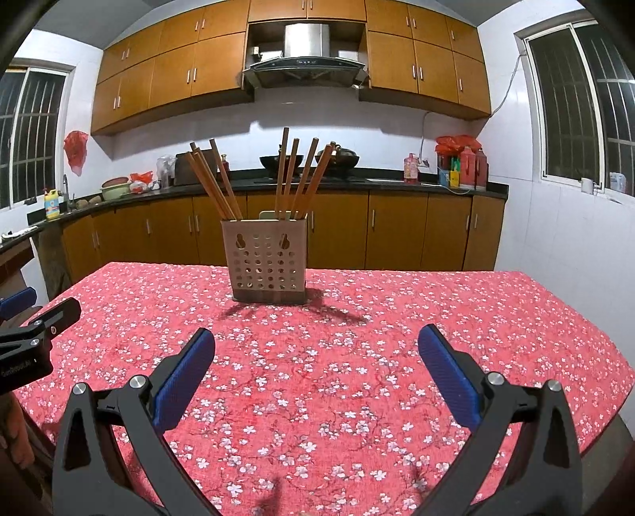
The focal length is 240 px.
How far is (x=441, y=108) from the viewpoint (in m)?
1.659

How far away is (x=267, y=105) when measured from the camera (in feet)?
5.805

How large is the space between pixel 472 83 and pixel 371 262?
1.797m

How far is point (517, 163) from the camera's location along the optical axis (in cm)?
130.3

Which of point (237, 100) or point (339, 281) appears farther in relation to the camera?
point (237, 100)

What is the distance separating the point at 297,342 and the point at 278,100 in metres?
2.069

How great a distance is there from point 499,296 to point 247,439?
525mm

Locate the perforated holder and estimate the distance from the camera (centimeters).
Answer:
[265,264], 38.9 centimeters

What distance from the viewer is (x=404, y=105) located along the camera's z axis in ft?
5.753

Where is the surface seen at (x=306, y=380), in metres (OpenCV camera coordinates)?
(-0.012, 0.138, 0.252)

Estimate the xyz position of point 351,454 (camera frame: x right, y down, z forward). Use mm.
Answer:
(31, 172, 162)

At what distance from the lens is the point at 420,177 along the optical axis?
199.1 cm

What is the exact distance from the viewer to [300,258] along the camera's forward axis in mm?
385

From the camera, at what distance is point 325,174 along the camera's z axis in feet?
5.602

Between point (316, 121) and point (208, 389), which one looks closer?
point (208, 389)

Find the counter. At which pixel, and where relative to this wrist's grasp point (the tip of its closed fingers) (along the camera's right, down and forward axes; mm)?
[357, 377], offset (46, 101, 126)

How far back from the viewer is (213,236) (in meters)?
1.545

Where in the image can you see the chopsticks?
(305,174)

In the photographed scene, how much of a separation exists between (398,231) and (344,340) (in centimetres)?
138.3

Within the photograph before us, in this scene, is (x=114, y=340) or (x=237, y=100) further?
(x=237, y=100)
